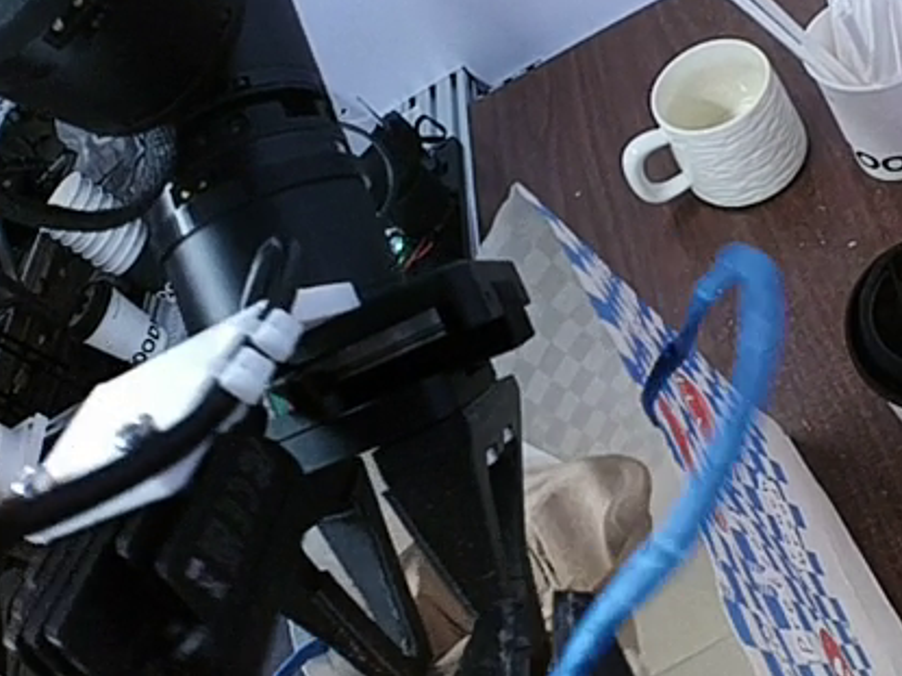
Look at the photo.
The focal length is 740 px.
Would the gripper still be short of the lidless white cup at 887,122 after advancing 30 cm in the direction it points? Yes.
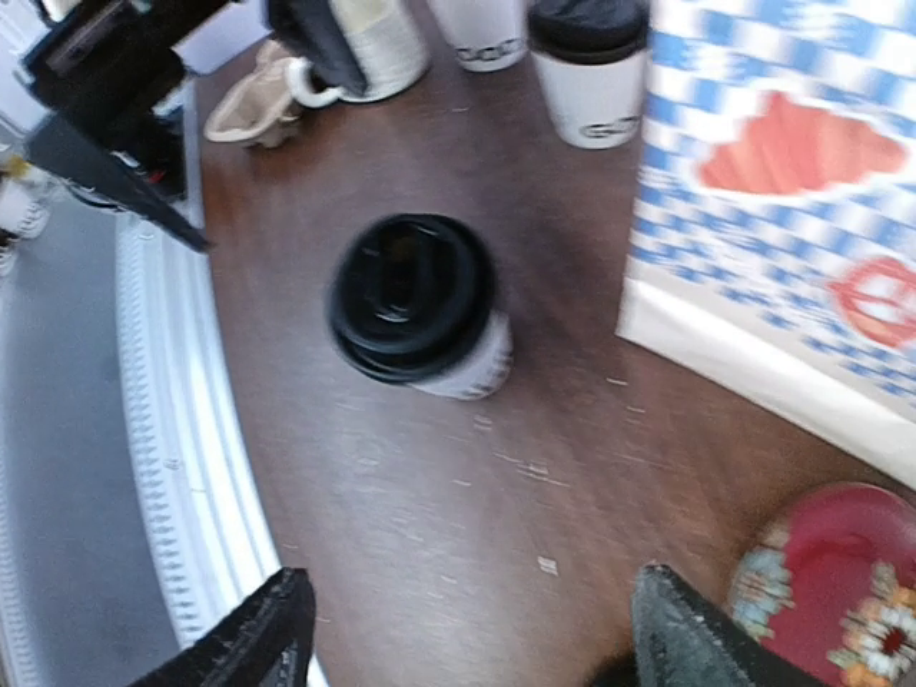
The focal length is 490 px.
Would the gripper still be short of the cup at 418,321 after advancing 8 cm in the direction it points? Yes.
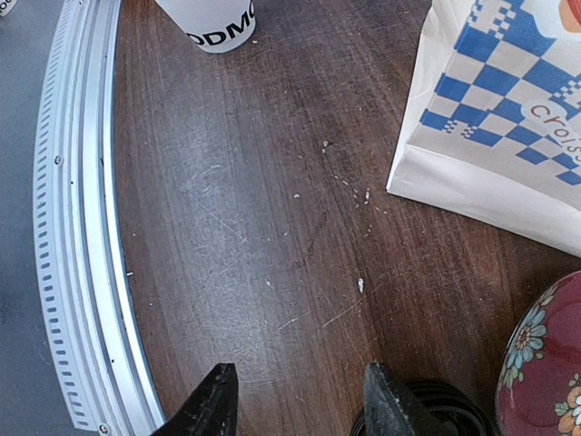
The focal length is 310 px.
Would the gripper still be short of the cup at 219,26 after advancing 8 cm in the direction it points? Yes.
